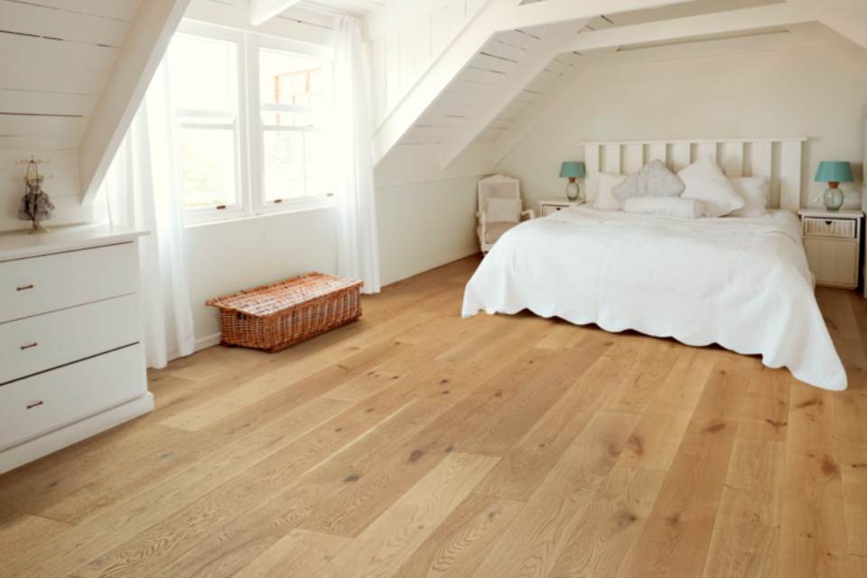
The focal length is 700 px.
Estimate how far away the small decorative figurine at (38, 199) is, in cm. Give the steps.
Opposite edges: (40, 163), (30, 225)
Actual span: about 26.8 cm
Span in the image = sqrt((40 - 30)^2 + (225 - 163)^2) = 63 px
Depth = focal length * actual span / span in the image = 700 * 26.8 / 63 = 297.8 cm
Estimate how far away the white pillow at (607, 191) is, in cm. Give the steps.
Opposite edges: (612, 173), (607, 210)
Actual span: about 32.2 cm
Span in the image = sqrt((612 - 607)^2 + (210 - 173)^2) = 37 px
Depth = focal length * actual span / span in the image = 700 * 32.2 / 37 = 609.2 cm
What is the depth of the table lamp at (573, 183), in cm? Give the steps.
Opposite edges: (572, 160), (572, 201)
Actual span: about 37.7 cm
Span in the image = 201 - 160 = 41 px
Depth = focal length * actual span / span in the image = 700 * 37.7 / 41 = 643.7 cm
